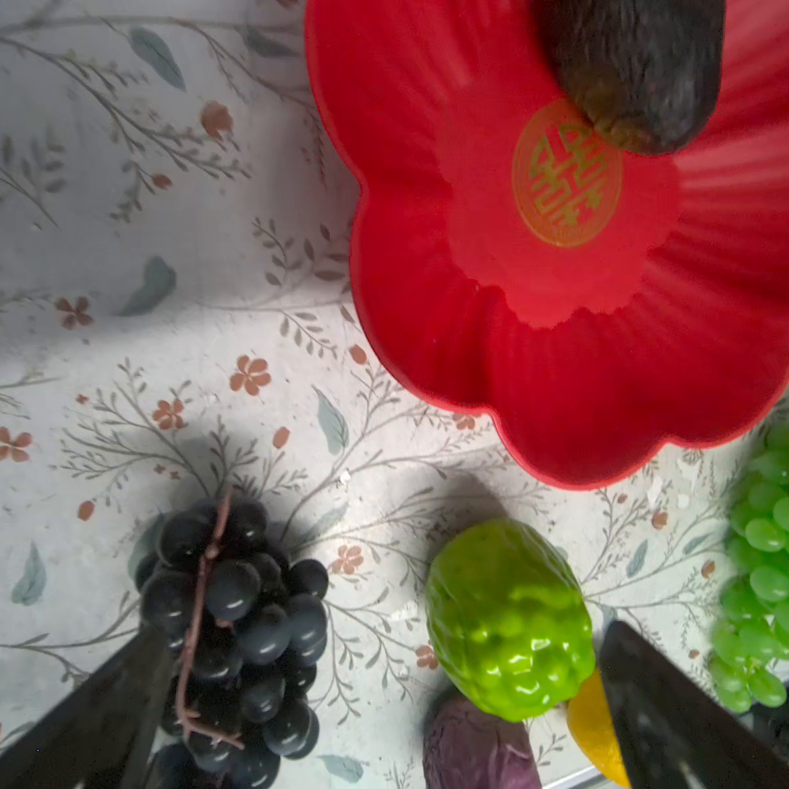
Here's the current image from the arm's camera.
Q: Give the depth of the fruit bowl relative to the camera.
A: I'd say 22.3 cm.
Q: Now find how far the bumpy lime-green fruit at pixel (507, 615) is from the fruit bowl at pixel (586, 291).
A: About 14.8 cm, straight-line.
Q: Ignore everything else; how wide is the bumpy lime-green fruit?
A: Maybe 6.6 cm.
